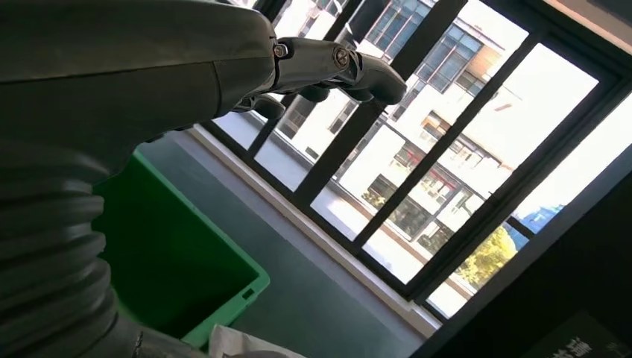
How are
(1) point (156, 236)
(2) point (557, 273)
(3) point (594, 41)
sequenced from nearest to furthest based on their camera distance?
(2) point (557, 273), (1) point (156, 236), (3) point (594, 41)

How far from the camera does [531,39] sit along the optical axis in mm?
2274

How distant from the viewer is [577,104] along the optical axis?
2.286 meters

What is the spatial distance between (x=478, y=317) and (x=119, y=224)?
42.8 cm

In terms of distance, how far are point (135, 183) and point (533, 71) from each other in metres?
2.744

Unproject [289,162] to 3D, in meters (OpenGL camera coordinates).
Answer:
(-0.222, 0.116, -2.637)

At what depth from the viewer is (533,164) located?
7.874 ft

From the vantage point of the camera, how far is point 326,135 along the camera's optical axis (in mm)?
2584

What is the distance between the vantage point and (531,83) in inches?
91.91

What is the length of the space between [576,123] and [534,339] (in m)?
2.711

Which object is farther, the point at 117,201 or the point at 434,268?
the point at 434,268

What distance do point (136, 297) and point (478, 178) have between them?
2585 mm

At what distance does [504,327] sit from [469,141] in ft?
8.041

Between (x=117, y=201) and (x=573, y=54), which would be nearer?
(x=117, y=201)

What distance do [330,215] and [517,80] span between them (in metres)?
1.758

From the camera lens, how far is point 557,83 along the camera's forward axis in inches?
90.83

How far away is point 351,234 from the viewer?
8.980ft

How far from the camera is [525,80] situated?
7.671 ft

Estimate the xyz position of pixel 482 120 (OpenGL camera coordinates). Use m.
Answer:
(1.261, 0.425, -2.432)

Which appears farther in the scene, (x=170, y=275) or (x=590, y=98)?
(x=590, y=98)

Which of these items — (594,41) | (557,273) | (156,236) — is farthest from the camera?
(594,41)

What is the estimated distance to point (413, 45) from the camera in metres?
2.341

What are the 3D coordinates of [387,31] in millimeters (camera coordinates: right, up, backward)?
(521, 1069, -2366)
